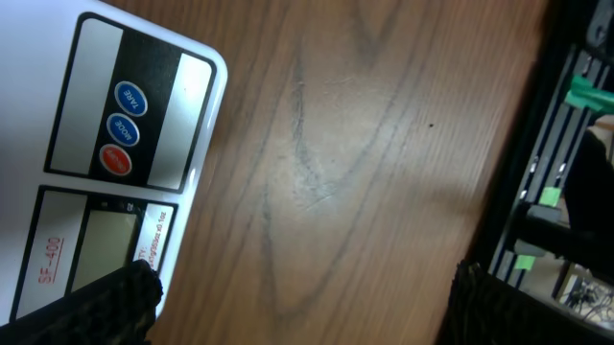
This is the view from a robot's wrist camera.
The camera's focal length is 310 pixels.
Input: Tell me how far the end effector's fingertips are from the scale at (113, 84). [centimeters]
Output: 11.5
